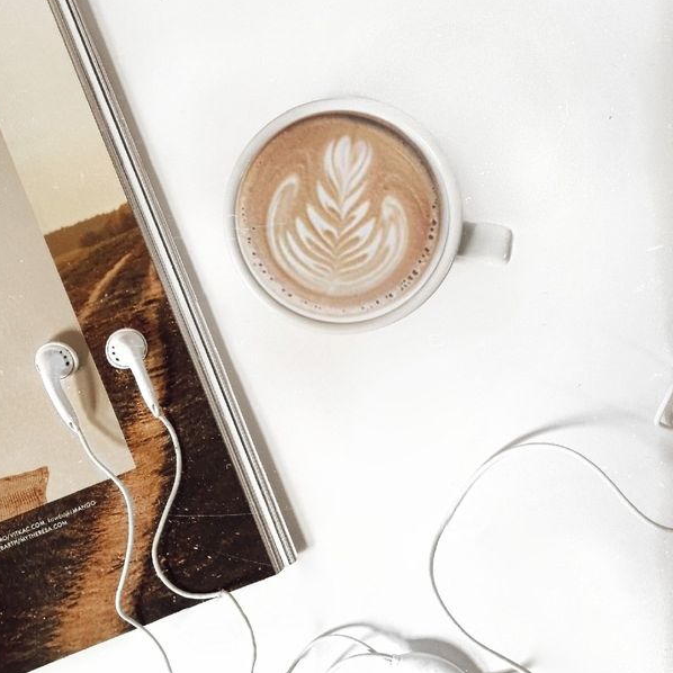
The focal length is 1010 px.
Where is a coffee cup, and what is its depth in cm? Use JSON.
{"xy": [350, 215], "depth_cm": 40.6}
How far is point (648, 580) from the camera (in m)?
0.410
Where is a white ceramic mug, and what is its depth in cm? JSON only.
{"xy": [448, 208], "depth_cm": 40.3}
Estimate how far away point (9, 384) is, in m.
0.406
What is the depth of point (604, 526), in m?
0.411
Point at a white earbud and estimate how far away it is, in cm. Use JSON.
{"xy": [54, 376], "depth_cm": 39.8}
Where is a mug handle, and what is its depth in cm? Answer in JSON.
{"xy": [485, 242], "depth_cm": 40.2}
